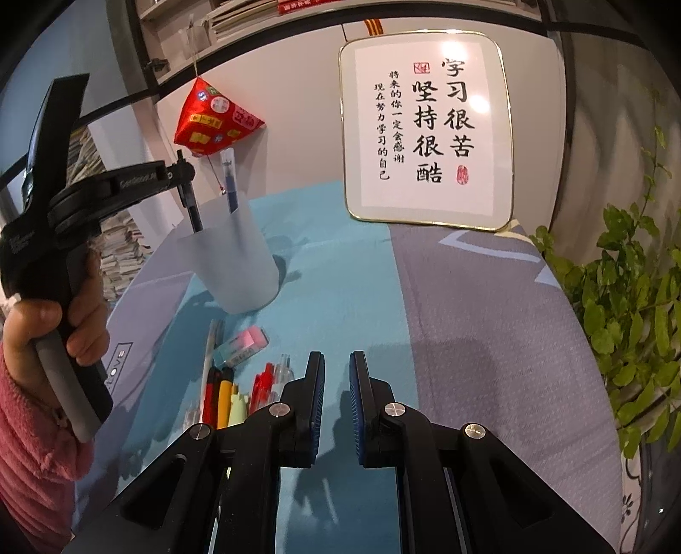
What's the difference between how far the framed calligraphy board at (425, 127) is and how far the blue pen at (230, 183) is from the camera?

Approximately 6 cm.

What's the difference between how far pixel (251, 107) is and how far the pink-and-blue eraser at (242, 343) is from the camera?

Approximately 27 cm.

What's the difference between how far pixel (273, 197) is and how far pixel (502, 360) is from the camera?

Approximately 27 cm.

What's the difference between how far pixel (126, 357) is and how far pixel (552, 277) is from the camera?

Approximately 5 cm.

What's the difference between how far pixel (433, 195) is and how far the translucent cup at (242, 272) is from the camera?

Approximately 4 cm.

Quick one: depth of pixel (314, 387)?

Approximately 9 cm.

